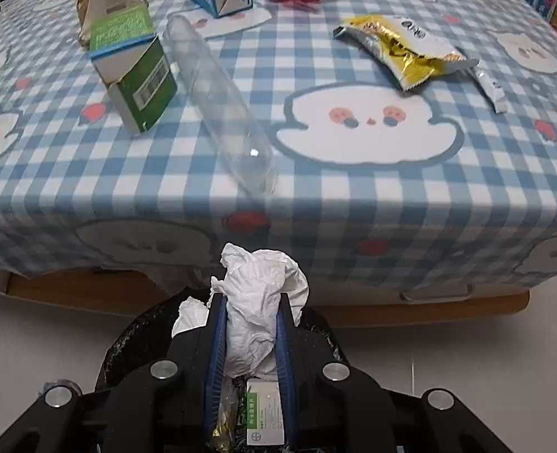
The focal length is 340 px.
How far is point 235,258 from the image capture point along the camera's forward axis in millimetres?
127

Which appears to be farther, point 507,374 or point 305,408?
point 507,374

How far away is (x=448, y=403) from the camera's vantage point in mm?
64

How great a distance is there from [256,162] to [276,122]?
35mm

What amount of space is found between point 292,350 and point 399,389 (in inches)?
22.09

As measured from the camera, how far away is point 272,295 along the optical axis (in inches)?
4.55

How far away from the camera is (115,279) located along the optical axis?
473mm

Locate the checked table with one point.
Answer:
(356, 192)

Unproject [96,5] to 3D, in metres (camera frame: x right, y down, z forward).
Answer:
(-0.167, -0.208, 0.239)

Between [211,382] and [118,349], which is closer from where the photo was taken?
[211,382]

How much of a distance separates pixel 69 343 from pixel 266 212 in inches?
24.23

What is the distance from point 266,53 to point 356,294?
0.288 m

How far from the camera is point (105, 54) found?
0.180 meters

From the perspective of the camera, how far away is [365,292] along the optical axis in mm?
396

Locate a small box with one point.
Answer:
(264, 411)

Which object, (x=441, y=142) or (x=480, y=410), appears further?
(x=480, y=410)

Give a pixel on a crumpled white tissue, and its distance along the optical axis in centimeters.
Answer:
(252, 304), 11.3 centimeters

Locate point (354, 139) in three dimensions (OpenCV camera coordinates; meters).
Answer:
(0.046, -0.052, 0.199)

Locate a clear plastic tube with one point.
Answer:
(216,97)

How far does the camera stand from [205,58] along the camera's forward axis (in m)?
0.240

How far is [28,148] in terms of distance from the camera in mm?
210
